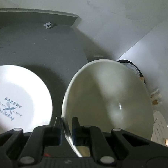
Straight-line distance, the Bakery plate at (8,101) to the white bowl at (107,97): 19 centimetres.
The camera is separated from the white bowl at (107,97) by 21 centimetres.
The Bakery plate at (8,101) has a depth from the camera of 24 centimetres.
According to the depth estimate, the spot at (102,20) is 51 centimetres from the camera.
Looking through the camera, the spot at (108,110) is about 21 centimetres away.
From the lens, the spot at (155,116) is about 50 centimetres away.
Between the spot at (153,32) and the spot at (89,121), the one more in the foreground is the spot at (89,121).
